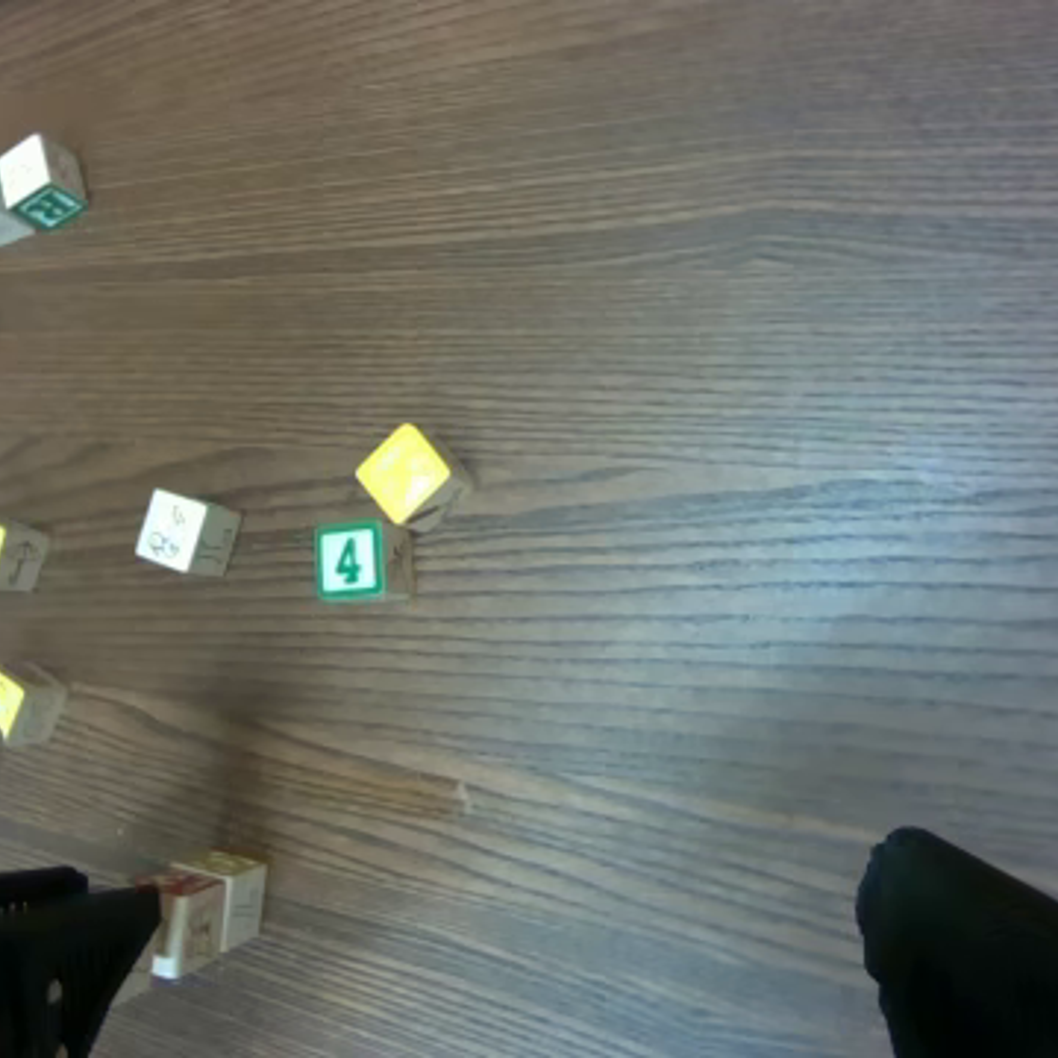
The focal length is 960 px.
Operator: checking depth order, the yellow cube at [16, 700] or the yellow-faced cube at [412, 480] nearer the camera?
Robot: the yellow-faced cube
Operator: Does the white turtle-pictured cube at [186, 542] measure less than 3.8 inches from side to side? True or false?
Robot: true
